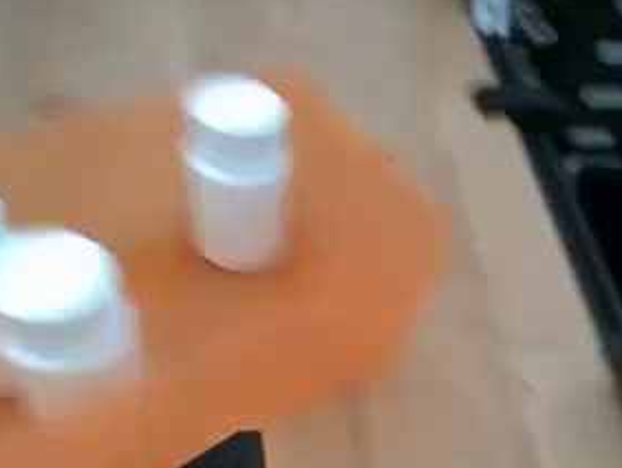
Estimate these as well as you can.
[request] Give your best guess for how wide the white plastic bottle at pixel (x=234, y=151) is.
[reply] 3.9 cm.
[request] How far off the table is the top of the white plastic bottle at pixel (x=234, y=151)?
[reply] 6.8 cm.
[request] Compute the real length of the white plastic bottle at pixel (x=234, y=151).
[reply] 7.6 cm.
